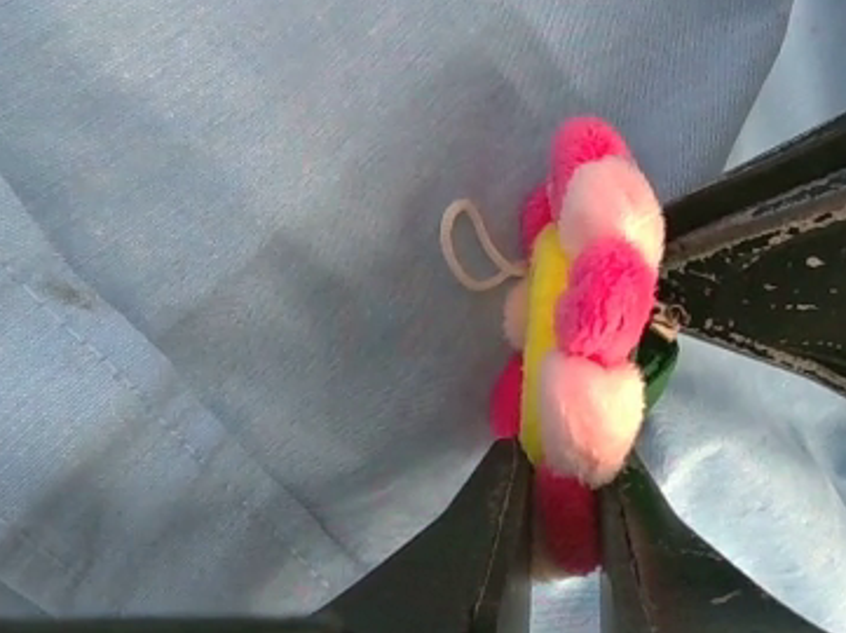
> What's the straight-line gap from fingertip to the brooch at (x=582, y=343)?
4.3 cm
